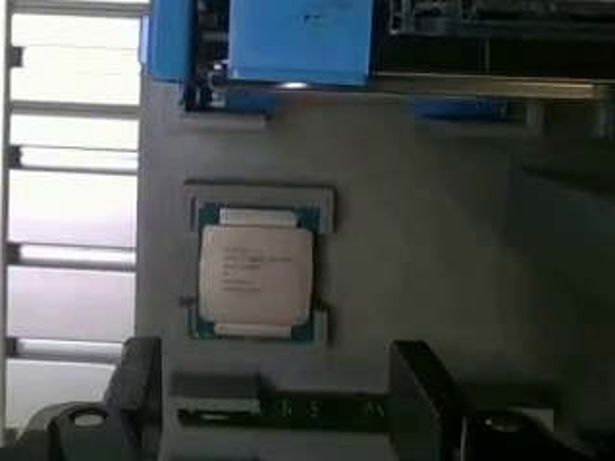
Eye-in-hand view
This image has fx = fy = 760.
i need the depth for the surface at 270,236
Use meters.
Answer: Approx. 0.289 meters
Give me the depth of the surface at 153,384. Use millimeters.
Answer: Approx. 131 millimeters
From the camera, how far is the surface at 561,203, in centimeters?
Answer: Approx. 25.7 centimeters
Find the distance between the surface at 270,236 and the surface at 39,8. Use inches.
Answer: Approx. 5.0 inches
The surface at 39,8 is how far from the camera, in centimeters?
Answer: Approx. 28.4 centimeters
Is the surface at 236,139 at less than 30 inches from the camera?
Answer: Yes
